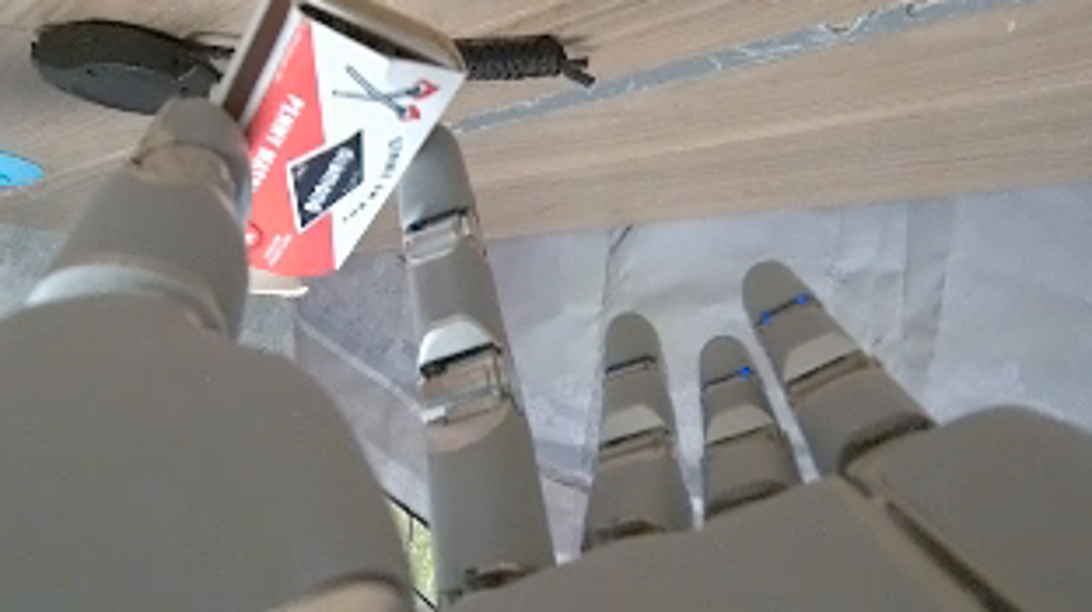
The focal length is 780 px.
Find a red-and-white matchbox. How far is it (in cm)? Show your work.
Location: (330, 138)
Opposite edges: (216, 94), (396, 187)
Apparent size = √((396 − 216)² + (187 − 94)²) = 203 px
True size ≈ 3.7 cm
Depth = focal length × true size ÷ apparent size = 780 × 3.7 ÷ 203 = 14.2 cm
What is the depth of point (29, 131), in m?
0.47
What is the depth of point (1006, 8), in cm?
25.5
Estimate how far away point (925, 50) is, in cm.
28.7
